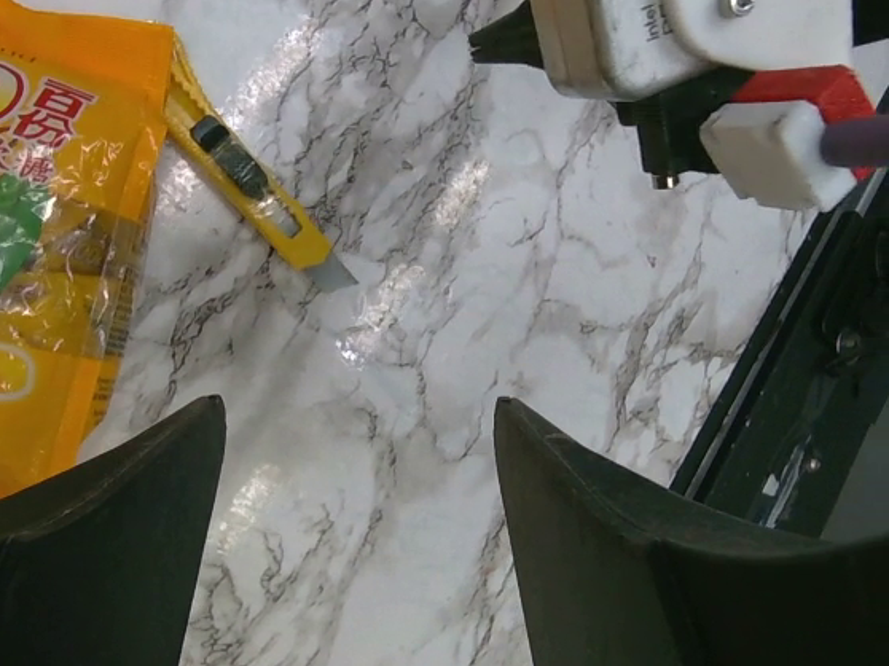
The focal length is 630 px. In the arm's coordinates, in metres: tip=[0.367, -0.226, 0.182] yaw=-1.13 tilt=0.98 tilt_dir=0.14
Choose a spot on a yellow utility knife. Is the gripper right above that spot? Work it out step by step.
Yellow utility knife: at (254, 190)
Spot straight below the gripper: (234, 384)
Offset right in the picture ≈ 0.005 m
Offset up in the picture ≈ 0.090 m
Picture right, in the arm's axes = (cos(yaw), sin(yaw)) = (cos(-1.13), sin(-1.13)) = (0.427, -0.904)
Picture up, in the arm's axes = (-sin(yaw), cos(yaw)) = (0.904, 0.427)
Move = offset right × picture right + offset up × picture up = 0.005 × (0.427, -0.904) + 0.090 × (0.904, 0.427) = (0.083, 0.034) m
Target = tip + move = (0.367, -0.226) + (0.083, 0.034) = (0.450, -0.192) m
Distance to move = √(0.083² + 0.034²) = 0.090 m
Lined up (within 0.02 m)? 0.090 ≥ 0.02, so no
